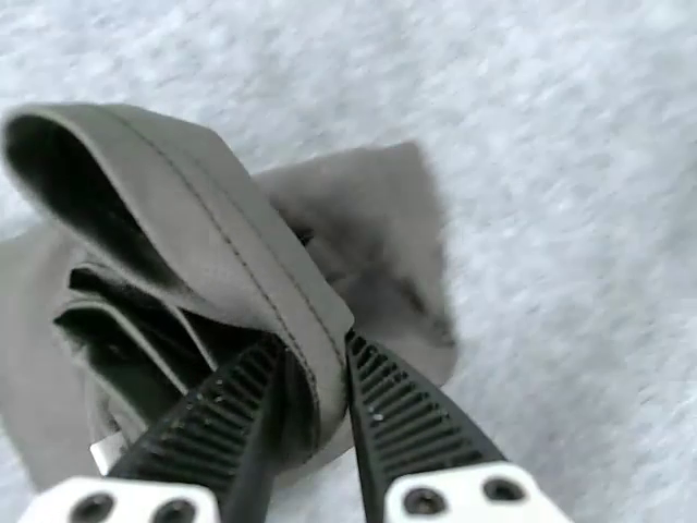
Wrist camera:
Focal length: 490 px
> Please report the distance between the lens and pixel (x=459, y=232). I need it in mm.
243
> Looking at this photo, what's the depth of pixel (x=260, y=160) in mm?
227
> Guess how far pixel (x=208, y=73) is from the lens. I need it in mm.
229
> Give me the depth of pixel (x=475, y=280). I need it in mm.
241
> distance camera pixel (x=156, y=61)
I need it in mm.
224
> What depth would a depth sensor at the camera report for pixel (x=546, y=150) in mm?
259
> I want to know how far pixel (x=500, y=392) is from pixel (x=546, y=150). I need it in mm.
125
